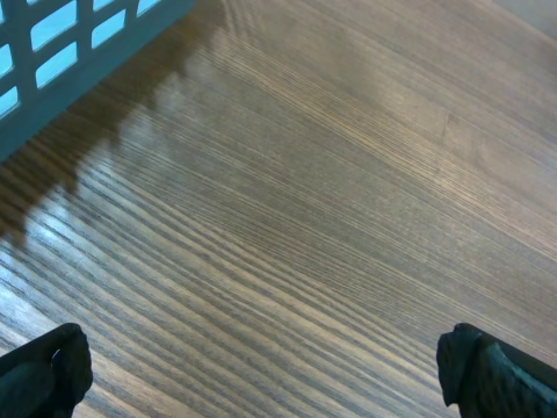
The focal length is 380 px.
Now determine: point column 163, row 206 or point column 471, row 19, which is farther from the camera?
=> The farther one is point column 471, row 19.
Point column 337, row 348 — depth?
=> Close to 20.7 cm.
How distant is point column 456, row 143 from point column 411, row 189?
=> I get 8.5 cm.
Figure out whether point column 456, row 143 or point column 411, row 189 is nearer the camera.
=> Point column 411, row 189.
